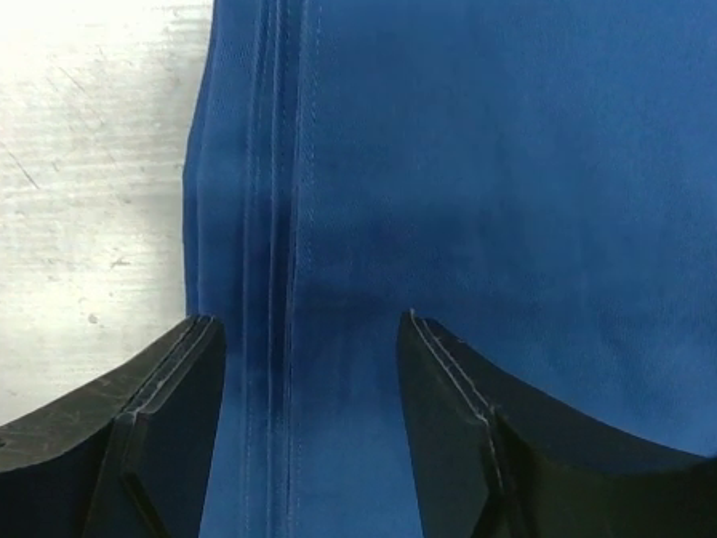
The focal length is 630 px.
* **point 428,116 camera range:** 0.142 meters
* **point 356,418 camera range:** 0.174 meters
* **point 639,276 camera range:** 0.164 meters
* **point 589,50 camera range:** 0.140 meters
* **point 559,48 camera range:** 0.139 meters
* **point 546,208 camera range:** 0.153 meters
